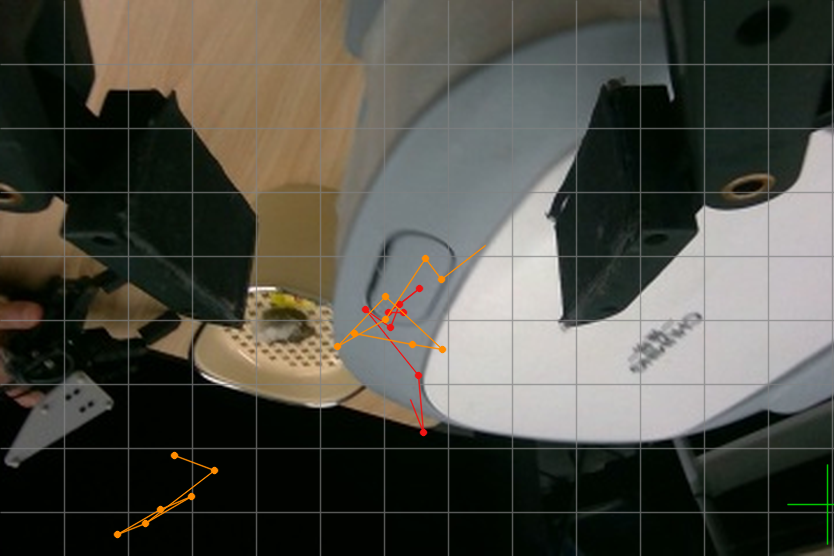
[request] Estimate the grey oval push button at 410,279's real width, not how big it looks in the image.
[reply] Approx. 2.1 cm
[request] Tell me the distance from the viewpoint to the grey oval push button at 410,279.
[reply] Approx. 15.5 cm
